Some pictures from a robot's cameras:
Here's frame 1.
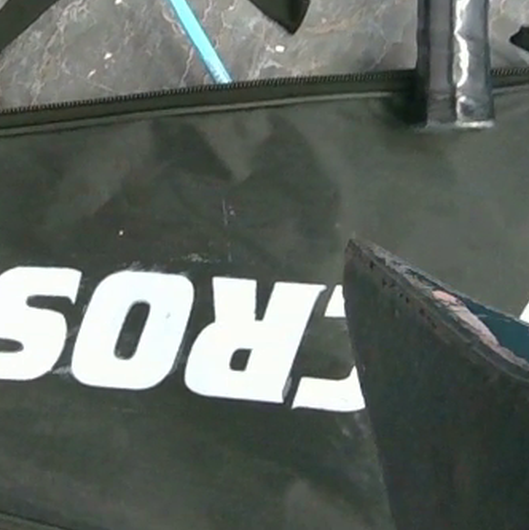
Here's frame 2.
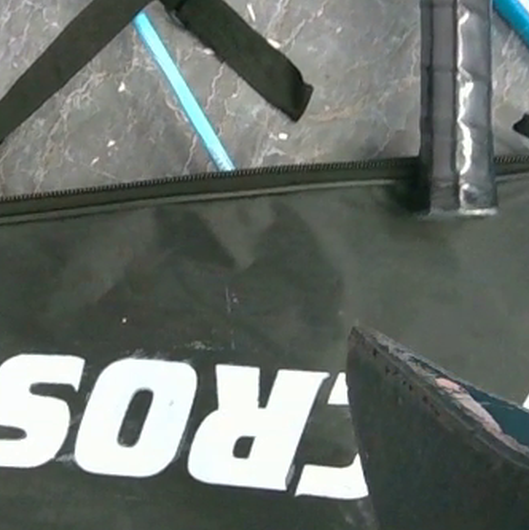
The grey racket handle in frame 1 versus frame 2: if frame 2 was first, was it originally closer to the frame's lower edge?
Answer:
yes
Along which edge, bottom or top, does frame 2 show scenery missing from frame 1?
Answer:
top
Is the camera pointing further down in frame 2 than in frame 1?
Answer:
no
